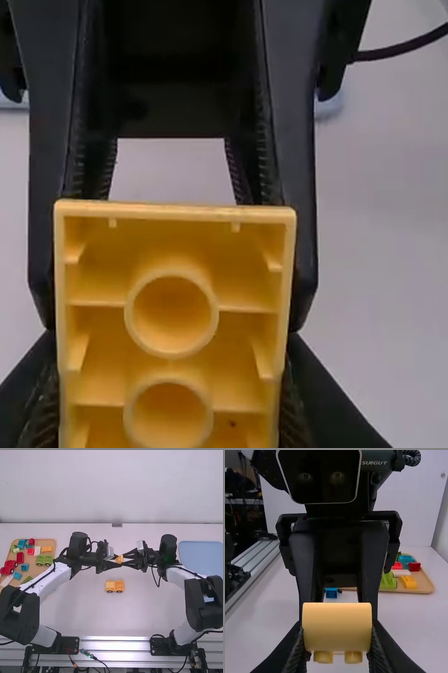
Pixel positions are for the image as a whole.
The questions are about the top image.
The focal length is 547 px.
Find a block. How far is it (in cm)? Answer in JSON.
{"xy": [172, 356], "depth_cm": 7.6}
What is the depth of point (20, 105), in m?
0.51
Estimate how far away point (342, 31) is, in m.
0.14
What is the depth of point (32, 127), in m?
0.09
